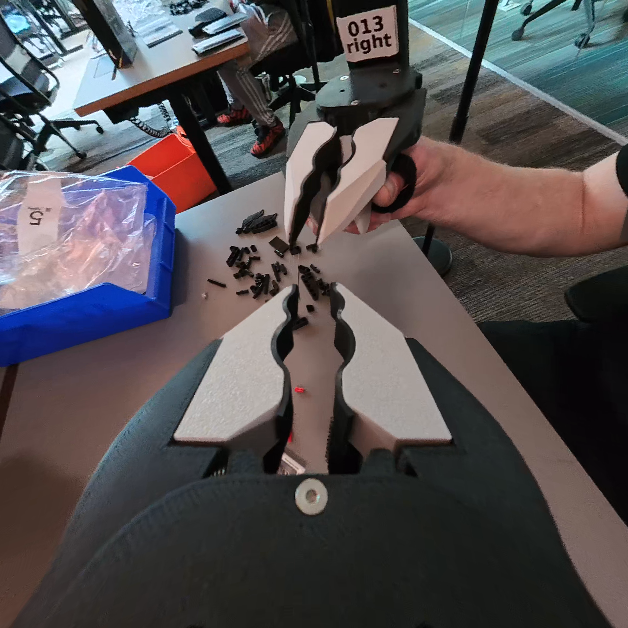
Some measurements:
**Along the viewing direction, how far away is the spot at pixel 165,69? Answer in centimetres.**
106.5

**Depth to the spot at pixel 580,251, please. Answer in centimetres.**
31.7

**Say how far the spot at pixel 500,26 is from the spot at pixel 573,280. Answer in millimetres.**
2269

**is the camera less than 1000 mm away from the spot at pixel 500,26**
no

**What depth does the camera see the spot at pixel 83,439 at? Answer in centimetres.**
30.8

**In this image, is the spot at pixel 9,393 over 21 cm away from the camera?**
yes

